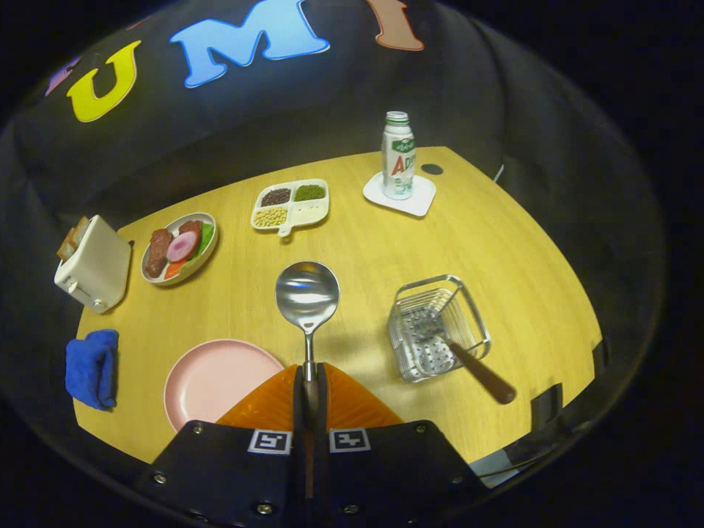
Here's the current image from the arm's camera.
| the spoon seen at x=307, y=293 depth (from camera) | 15.9 cm. |
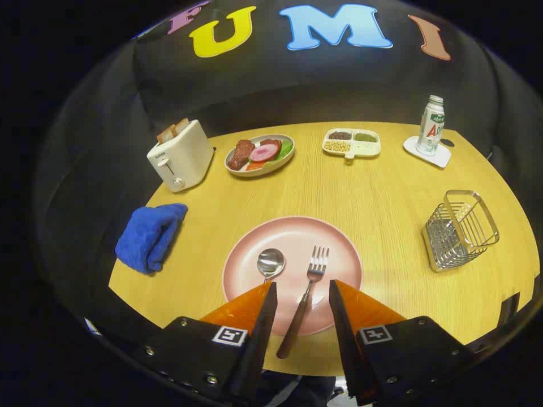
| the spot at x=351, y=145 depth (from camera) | 43.0 cm. |
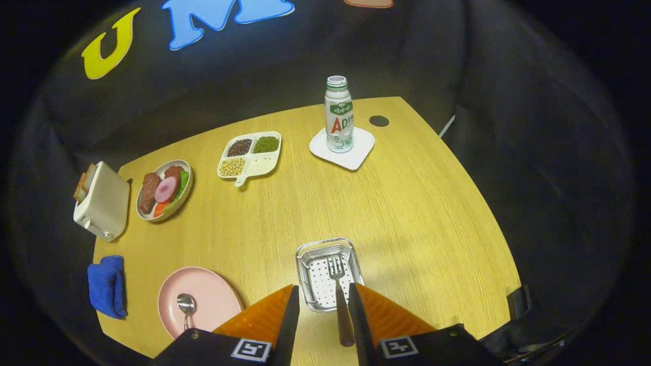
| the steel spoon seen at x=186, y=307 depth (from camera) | 25.7 cm. |
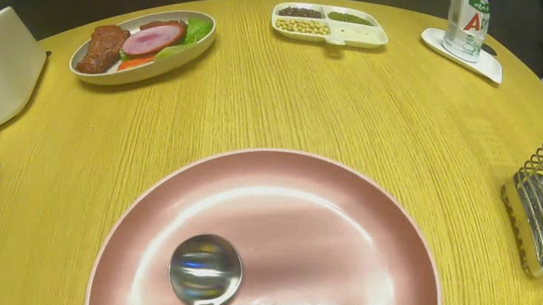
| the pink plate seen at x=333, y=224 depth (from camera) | 18.7 cm. |
